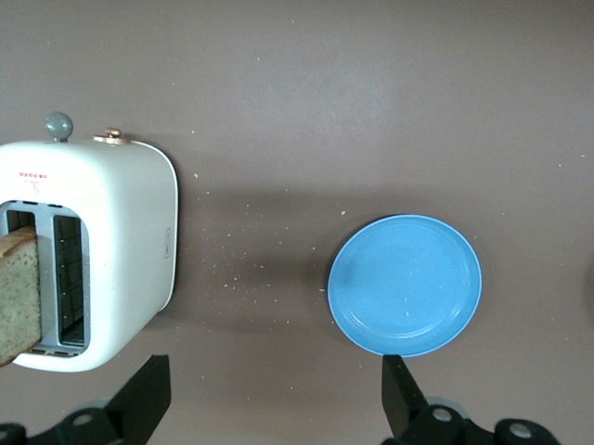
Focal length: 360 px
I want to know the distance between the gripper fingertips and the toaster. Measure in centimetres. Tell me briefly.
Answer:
Estimated at 23.6 cm.
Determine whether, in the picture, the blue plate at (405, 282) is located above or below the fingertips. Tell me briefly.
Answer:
The blue plate at (405, 282) appears above the fingertips in the picture.
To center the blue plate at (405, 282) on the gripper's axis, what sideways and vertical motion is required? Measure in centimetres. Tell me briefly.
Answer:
You'd move 15.0 cm right and 4.1 cm down.
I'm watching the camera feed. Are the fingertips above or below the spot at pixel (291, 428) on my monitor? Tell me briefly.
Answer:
In the photo, the fingertips are above the spot at pixel (291, 428).
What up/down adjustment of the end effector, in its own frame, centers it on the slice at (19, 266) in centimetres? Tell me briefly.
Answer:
About 1.5 cm up.
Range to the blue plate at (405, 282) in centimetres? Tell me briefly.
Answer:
Roughly 48.2 cm.
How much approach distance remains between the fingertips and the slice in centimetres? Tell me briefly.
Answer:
14.3 cm in the pointing direction.
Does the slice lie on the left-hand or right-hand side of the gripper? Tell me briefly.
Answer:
From what I can see, left.
